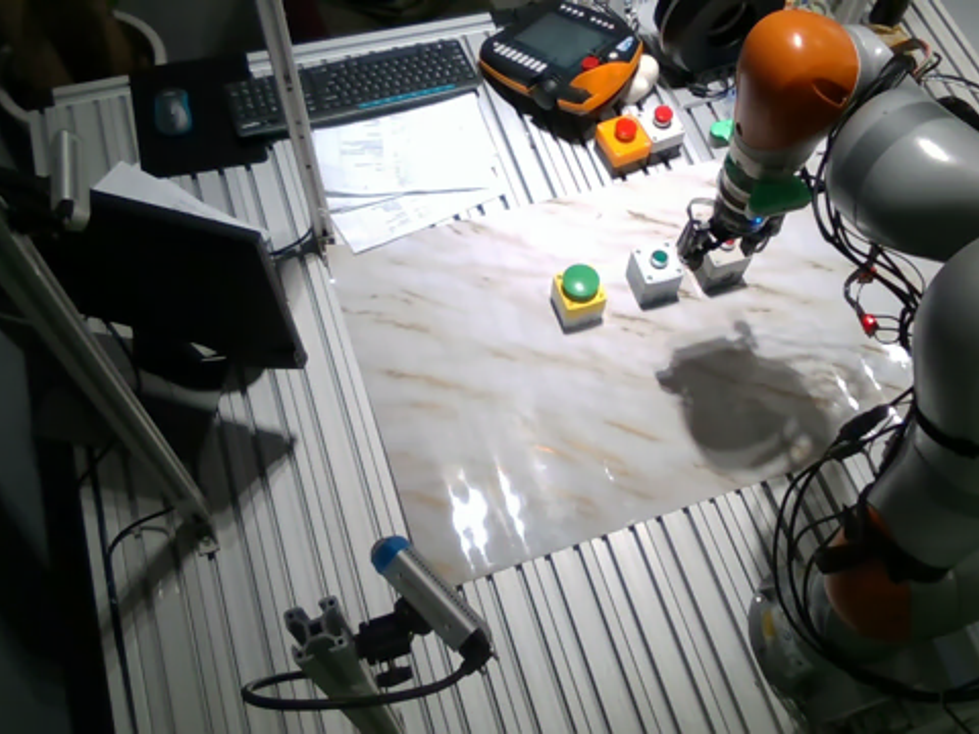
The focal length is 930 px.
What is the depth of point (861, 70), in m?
0.988
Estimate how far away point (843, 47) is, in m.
0.967
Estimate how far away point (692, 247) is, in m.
1.259
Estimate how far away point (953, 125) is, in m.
0.840
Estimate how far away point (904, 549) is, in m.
0.914
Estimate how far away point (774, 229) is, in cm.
129.5
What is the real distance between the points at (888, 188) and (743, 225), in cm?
37.6
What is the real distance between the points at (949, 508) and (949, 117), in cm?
36.3
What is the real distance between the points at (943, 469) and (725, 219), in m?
0.485
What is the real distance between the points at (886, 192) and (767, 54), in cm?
22.3
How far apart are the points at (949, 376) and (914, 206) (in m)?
0.173
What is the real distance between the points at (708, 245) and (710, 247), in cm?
0.4
